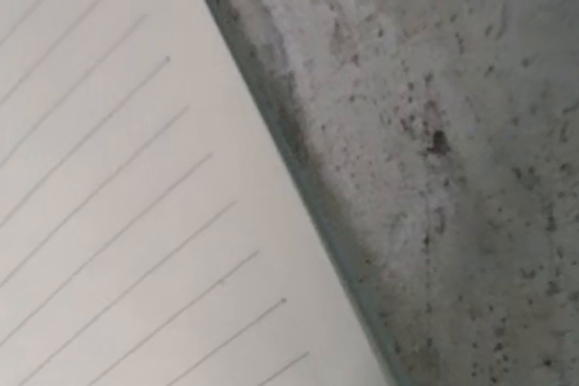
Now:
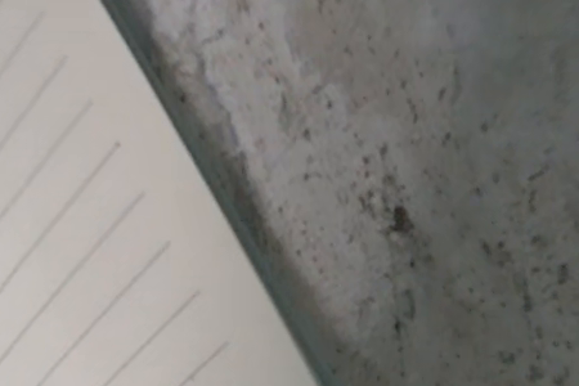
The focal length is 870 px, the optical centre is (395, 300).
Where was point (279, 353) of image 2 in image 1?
[311, 260]
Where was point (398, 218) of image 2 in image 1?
[436, 141]
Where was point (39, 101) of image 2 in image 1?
[91, 10]
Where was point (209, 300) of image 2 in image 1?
[246, 208]
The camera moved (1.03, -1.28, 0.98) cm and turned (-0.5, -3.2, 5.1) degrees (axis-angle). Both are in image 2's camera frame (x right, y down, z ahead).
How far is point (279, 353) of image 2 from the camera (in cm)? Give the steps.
Match in image 1: (311, 260)
Lens distortion: small
Without the rotation = (311, 260) rotated by (0.5, 3.2, -5.1) degrees = (356, 258)
Parallax in y = 258 - 353 = -95 px
Pixels from centre = 258 - 300 = -42 px
Depth = (focal length · move down - pixels from centre · move ahead) / parallax = (870 · (-1.28) - (-42) · 0.98) / (-95) = (-1113.6 - (-41.16)) / (-95) = -1072.44 / (-95) = 11.3 cm
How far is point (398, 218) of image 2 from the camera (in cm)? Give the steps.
Match in image 1: (436, 141)
Lens distortion: small, but non-square pixels can throw off triangulation
Depth ≈ 11.2 cm
